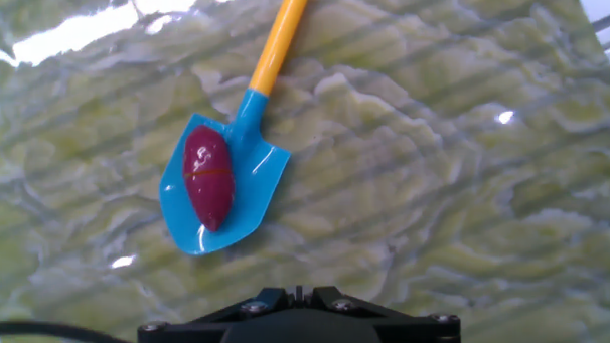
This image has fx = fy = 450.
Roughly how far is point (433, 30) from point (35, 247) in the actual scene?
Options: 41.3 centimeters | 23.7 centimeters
41.3 centimeters
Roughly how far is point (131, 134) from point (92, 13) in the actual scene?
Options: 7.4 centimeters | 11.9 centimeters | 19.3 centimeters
11.9 centimeters
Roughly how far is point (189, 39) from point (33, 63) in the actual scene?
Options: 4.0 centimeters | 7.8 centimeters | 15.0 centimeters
15.0 centimeters
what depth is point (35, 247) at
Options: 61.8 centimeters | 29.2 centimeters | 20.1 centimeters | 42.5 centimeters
42.5 centimeters
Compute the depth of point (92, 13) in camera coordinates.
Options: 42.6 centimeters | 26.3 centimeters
42.6 centimeters
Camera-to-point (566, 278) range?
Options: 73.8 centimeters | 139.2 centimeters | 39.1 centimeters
39.1 centimeters
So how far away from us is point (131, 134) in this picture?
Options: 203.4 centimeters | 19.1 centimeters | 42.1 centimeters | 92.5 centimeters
42.1 centimeters
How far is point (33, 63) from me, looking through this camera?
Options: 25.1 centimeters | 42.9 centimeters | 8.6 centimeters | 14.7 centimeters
42.9 centimeters
